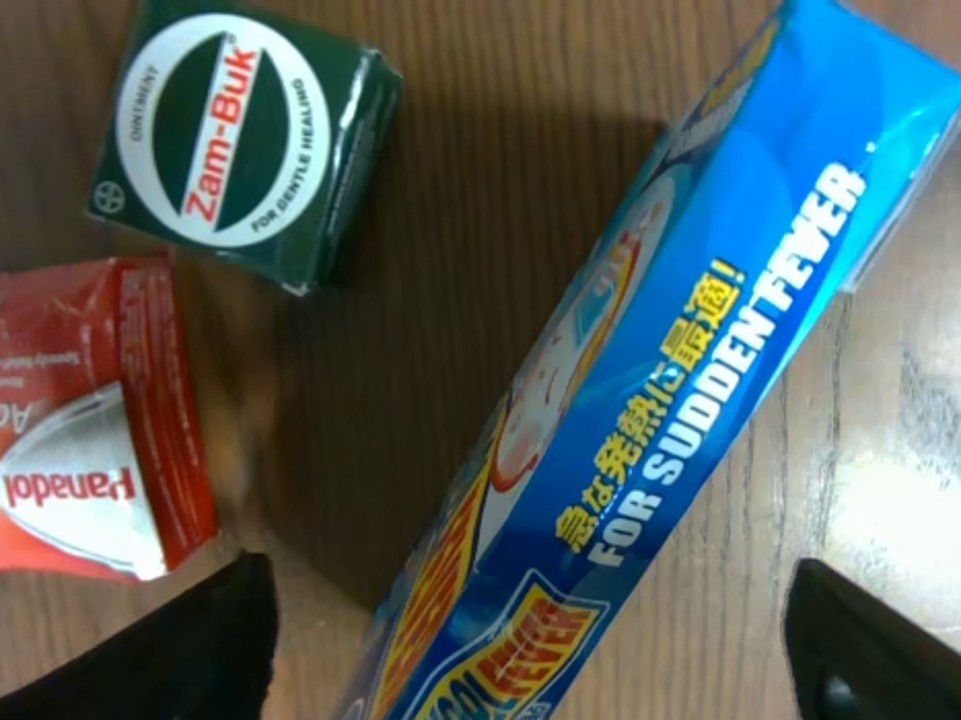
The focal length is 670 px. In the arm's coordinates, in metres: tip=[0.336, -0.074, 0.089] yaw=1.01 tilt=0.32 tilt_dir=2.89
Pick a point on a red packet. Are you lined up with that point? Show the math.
Red packet: pixel (36, 356)
Where the gripper would land: (529, 612)
Error right in the picture: about -0.131 m
Error up in the picture: about 0.029 m
Picture right, in the arm's axes = (cos(yaw), sin(yaw)) = (cos(1.01), sin(1.01)) = (0.532, 0.847)
Picture up, in the arm's axes = (-sin(yaw), cos(yaw)) = (-0.847, 0.532)
Move = error right * picture right + error up * picture up = -0.131 * (0.532, 0.847) + 0.029 * (-0.847, 0.532) = (-0.094, -0.096) m
Target = tip + move = (0.336, -0.074) + (-0.094, -0.096) = (0.242, -0.170) m
Length of the move = sqrt((-0.094)^2 + (-0.096)^2) = 0.134 m
Lined up (within 0.02 m)? 0.134 >= 0.02, so no
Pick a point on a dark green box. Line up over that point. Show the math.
Dark green box: pixel (256, 95)
Where the gripper would land: (529, 612)
Error right in the picture: about -0.075 m
Error up in the picture: about 0.092 m
Picture right, in the arm's axes = (cos(yaw), sin(yaw)) = (cos(1.01), sin(1.01)) = (0.532, 0.847)
Picture up, in the arm's axes = (-sin(yaw), cos(yaw)) = (-0.847, 0.532)
Move = error right * picture right + error up * picture up = -0.075 * (0.532, 0.847) + 0.092 * (-0.847, 0.532) = (-0.118, -0.015) m
Target = tip + move = (0.336, -0.074) + (-0.118, -0.015) = (0.218, -0.089) m
Length of the move = sqrt((-0.118)^2 + (-0.015)^2) = 0.119 m
Already lined up (within 0.02 m)? 0.119 >= 0.02, so no
